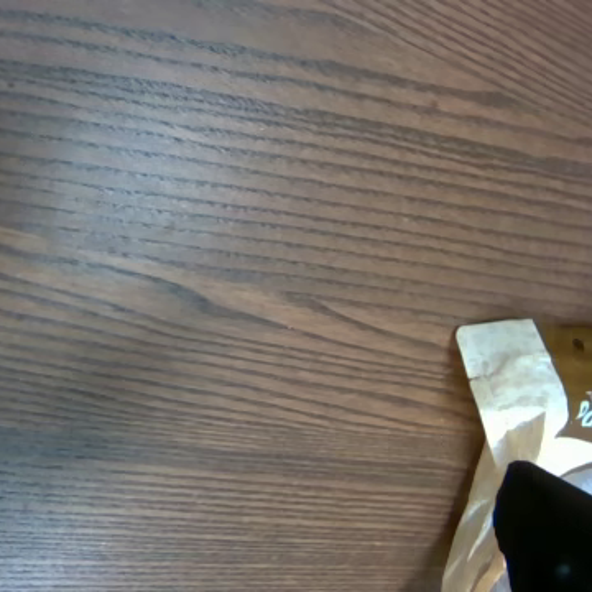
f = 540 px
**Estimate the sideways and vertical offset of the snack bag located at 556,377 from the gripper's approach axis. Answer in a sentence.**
You'd move 15.9 cm right and 7.6 cm down.

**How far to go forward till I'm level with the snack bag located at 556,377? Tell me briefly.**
About 14.5 cm along the axis.

